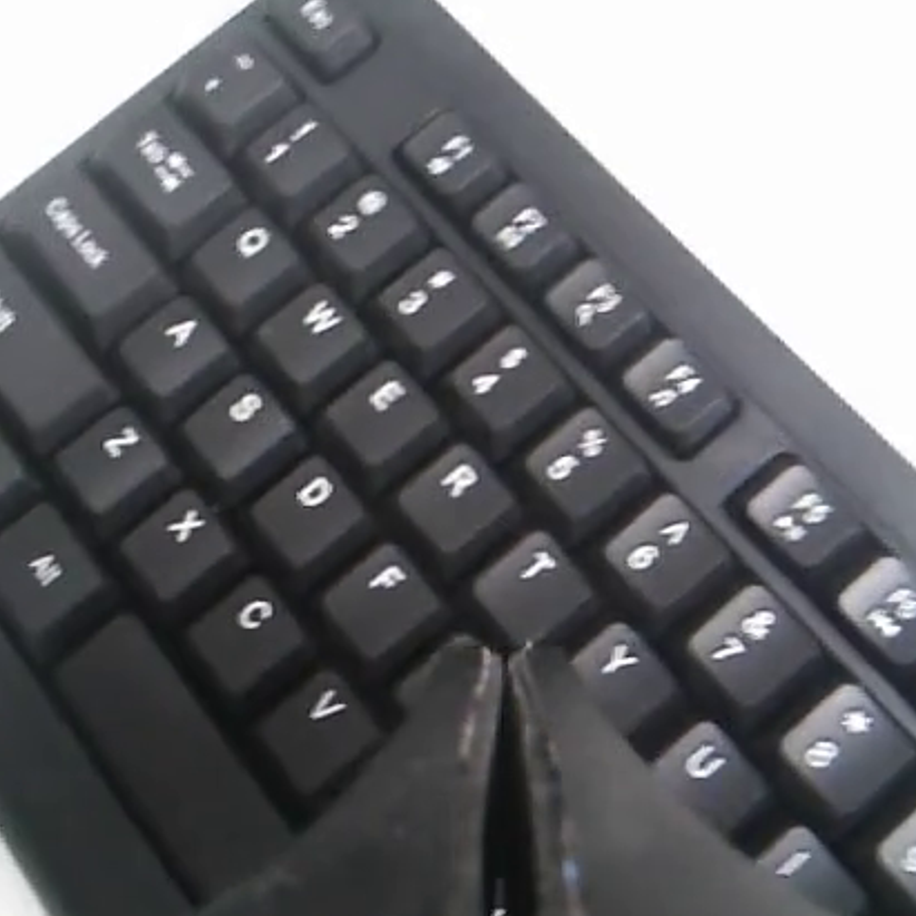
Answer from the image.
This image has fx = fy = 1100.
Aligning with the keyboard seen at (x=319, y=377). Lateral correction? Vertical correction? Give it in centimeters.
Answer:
Left by 2.8 cm, then up by 2.6 cm.
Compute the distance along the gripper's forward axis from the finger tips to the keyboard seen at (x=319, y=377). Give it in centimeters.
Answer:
~7.5 cm.
